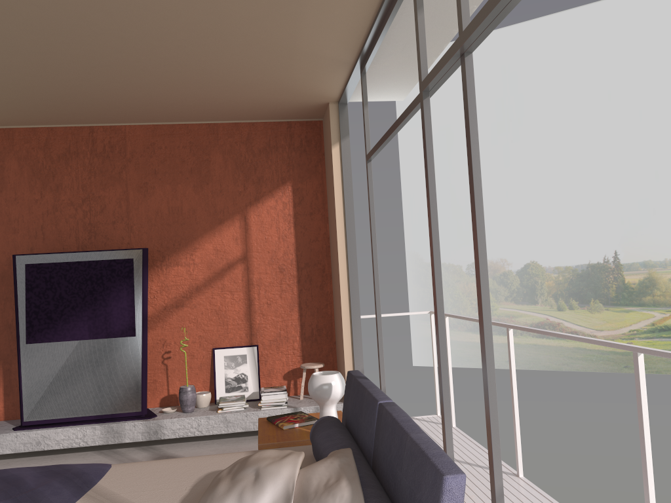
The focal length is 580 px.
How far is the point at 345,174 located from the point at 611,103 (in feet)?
57.2

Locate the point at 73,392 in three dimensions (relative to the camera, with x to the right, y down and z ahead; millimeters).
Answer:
(-2380, 1284, 5282)

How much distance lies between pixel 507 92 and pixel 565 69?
2094mm

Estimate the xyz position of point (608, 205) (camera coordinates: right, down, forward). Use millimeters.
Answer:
(9275, -1570, 19749)

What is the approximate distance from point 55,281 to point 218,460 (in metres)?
3.20

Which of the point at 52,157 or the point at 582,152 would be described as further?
the point at 582,152

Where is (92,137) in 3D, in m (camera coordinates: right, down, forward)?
(-2.46, -1.16, 5.88)

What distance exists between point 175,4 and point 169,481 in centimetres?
267

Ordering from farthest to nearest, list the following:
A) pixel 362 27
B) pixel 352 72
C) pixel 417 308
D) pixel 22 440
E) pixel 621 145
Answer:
1. pixel 417 308
2. pixel 621 145
3. pixel 22 440
4. pixel 352 72
5. pixel 362 27

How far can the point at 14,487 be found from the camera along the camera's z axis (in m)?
2.63

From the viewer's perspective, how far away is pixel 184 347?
19.3ft

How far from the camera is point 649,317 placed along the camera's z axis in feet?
62.6

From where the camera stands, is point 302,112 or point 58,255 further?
point 302,112

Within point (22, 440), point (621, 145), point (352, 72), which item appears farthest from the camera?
point (621, 145)

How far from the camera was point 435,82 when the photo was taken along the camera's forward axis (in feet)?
9.13

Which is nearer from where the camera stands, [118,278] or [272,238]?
[118,278]

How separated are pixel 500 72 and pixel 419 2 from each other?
20392 mm

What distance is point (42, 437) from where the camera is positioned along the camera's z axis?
513 cm

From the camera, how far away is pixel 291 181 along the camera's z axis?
20.1 feet

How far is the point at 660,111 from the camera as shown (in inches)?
746

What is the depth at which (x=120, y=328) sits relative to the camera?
5395 millimetres

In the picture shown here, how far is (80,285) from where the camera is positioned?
539cm

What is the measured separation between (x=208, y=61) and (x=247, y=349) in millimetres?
2886
